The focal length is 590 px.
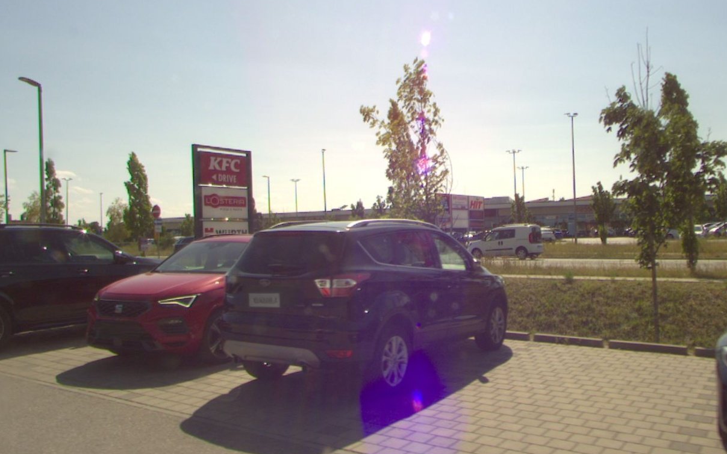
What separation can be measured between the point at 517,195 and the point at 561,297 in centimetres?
5928

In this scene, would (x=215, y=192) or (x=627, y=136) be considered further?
(x=215, y=192)

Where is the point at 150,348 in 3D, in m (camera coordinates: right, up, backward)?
(-2.46, -1.37, -7.07)

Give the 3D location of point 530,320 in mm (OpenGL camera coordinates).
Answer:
(4410, -2350, -15162)

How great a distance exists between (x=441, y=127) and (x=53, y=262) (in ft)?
29.5

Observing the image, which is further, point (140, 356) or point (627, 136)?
point (627, 136)

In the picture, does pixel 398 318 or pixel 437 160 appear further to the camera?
pixel 437 160

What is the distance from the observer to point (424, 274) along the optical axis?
20.7 feet

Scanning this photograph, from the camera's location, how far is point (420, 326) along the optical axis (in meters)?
6.16

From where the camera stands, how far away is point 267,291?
5.66m

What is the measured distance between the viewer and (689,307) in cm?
1350

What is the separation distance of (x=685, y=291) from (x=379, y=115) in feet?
28.6

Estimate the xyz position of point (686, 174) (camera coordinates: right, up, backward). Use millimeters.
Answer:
(6117, 945, -10724)

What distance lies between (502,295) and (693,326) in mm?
7584

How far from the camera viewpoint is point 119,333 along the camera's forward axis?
726 centimetres

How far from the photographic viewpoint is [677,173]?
35.9ft

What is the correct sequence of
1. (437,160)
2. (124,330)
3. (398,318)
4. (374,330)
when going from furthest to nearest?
(437,160) > (124,330) > (398,318) > (374,330)

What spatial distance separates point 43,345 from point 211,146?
12780 millimetres

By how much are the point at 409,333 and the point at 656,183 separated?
25.6ft

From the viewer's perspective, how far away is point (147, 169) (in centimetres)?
3935

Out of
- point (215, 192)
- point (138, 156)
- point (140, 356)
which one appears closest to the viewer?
point (140, 356)

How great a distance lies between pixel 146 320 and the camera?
710cm

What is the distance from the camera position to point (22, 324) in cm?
895
